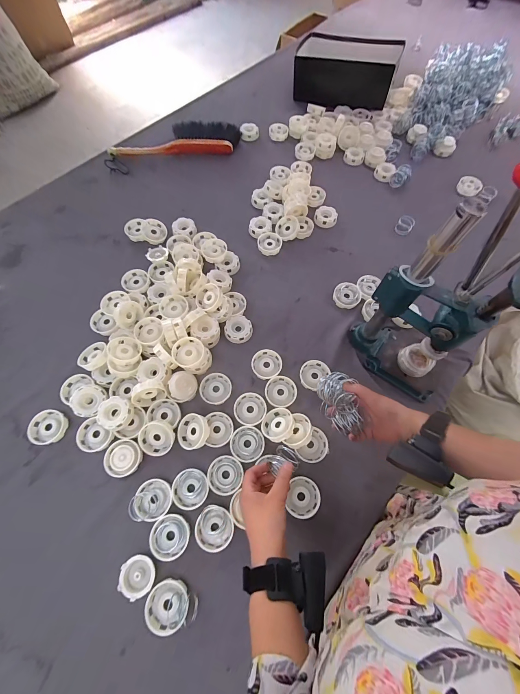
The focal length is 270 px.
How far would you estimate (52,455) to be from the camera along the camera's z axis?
551mm

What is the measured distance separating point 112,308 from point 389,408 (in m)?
0.626

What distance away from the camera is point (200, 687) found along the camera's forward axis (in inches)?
18.51

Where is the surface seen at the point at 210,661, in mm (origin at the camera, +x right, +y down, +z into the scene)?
(-88, 563, 486)

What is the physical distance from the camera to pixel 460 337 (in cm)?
41.9

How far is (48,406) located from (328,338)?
0.644m

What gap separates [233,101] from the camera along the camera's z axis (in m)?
1.020

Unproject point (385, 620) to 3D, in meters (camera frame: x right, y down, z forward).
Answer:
(0.089, 0.194, 0.192)

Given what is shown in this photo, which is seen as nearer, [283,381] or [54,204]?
[283,381]

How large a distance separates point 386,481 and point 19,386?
818mm

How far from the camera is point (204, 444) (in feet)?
1.754

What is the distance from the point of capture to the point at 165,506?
1.714 feet

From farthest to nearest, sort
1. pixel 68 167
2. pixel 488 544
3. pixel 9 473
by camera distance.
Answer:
pixel 68 167, pixel 9 473, pixel 488 544

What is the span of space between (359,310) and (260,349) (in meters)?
0.267

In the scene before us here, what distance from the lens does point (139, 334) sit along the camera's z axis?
24.74 inches

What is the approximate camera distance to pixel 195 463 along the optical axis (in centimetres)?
53.8

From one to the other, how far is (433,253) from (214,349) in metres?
0.445

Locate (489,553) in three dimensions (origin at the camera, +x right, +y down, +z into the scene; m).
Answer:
(0.156, 0.140, 0.185)

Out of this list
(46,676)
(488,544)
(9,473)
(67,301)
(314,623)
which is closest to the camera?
(488,544)

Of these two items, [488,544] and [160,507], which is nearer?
[488,544]

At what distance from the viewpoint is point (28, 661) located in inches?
17.68

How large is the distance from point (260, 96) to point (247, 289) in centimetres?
85.4
